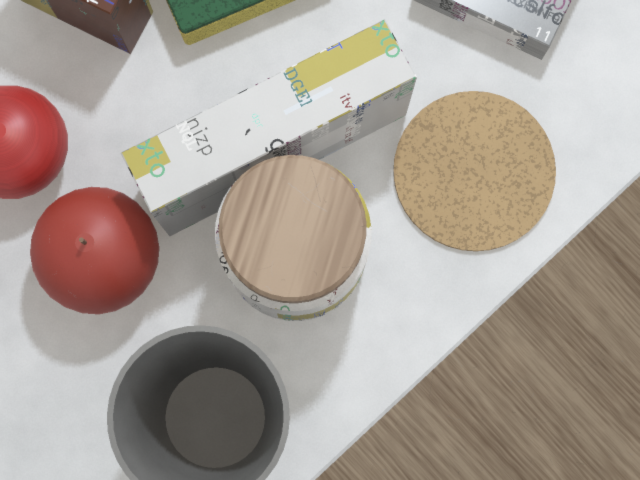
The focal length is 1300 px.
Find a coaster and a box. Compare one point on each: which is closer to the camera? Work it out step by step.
Coaster: pixel (474, 171), depth ≈ 75.7 cm
Box: pixel (273, 125), depth ≈ 67.5 cm
Depths: 67.5 < 75.7
Closer: box
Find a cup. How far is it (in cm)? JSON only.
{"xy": [198, 408], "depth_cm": 73.7}
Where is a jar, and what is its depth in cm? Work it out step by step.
Pixel: (293, 237)
Edges: (218, 212), (365, 261)
Size in the image = sqrt((365 - 218)^2 + (261 - 212)^2) = 155 px
Actual size ≈ 8.1 cm
Depth = focal length * actual size / size in the image = 1300 * 8.1 / 155 = 67.9 cm
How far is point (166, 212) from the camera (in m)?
0.69
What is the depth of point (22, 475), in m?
0.74
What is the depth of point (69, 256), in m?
0.69
